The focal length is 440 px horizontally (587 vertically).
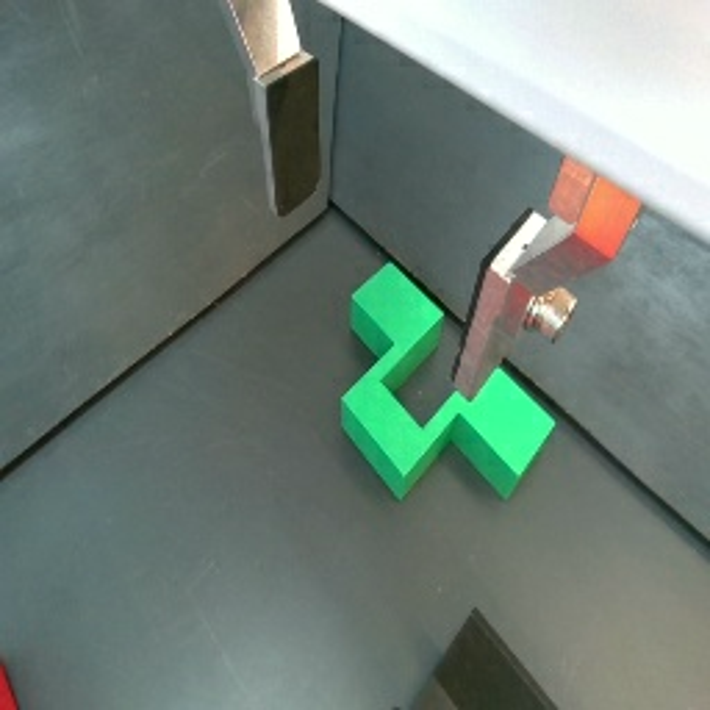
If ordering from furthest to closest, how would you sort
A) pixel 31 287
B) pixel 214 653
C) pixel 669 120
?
1. pixel 31 287
2. pixel 214 653
3. pixel 669 120

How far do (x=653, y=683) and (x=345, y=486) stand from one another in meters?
0.20

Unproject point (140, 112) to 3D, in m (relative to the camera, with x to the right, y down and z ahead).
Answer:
(-0.162, -0.144, 0.337)

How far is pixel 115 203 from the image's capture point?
1.088 feet

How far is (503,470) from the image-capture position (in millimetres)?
289

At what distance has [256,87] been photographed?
149mm

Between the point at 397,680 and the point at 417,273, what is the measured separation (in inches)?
9.66

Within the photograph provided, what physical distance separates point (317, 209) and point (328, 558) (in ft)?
0.83

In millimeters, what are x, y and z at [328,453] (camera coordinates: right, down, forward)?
(-13, 53, 319)

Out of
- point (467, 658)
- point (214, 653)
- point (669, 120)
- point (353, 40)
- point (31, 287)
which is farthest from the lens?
point (353, 40)

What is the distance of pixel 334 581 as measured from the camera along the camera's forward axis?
27.8 cm

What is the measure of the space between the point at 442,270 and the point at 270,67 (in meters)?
0.26

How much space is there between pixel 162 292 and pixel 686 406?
0.39 meters

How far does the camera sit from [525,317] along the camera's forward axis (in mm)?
121

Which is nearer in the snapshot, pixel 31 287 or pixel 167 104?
pixel 31 287

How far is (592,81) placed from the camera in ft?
0.20

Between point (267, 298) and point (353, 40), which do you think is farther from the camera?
point (353, 40)

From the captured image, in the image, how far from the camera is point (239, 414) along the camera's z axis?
33.3 cm

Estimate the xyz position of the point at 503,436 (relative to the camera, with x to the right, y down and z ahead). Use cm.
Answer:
(10.6, 4.0, 29.2)

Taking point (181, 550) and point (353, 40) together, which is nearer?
point (181, 550)

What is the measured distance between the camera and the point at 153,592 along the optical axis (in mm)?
273

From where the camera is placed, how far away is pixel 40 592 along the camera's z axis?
27.3cm

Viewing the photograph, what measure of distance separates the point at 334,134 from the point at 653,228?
11.15 inches
